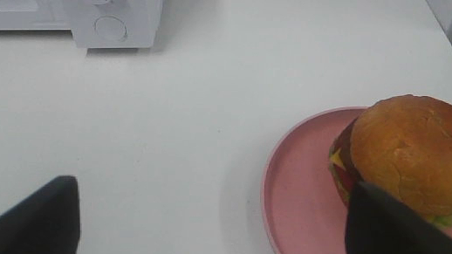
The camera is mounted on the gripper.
Should the jaws be shifted right to match up with the round pink plate located at (300, 208)? True or false?
true
What lateral correction lines the TCP up with the burger located at (418, 151)? Give it in cm.
13.8 cm right or so.
How far in the gripper's pointing direction does the burger located at (418, 151) lie beyond the fingertips? Give it in cm.
Still 15.9 cm.
Give me the range from the camera to the round pink plate located at (300, 208). Give it in cm.
It's about 37.8 cm away.
